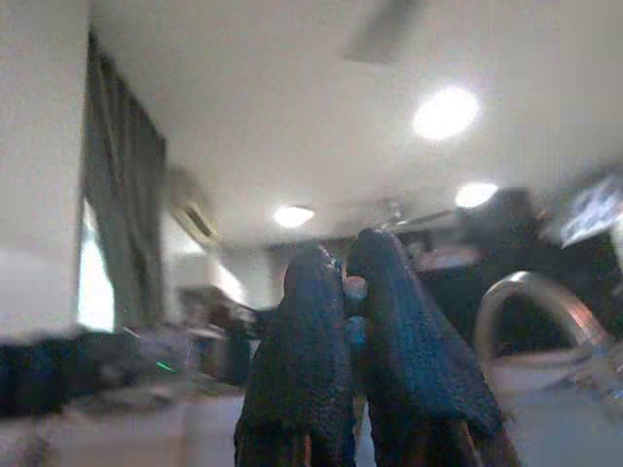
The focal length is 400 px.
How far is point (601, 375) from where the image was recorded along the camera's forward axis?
10.76 inches

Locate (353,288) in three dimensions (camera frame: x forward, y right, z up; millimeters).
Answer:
(80, 8, -11)

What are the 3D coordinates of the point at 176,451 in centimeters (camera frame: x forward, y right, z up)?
(45.5, -16.1, -25.0)

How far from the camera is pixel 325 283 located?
2.96 inches

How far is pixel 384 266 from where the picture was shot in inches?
3.16

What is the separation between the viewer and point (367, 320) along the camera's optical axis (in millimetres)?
75

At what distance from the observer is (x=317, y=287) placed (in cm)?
7.3

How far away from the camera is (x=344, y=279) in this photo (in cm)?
8.5

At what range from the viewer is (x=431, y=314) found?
0.223ft

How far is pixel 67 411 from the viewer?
513mm

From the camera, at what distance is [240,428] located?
0.200ft
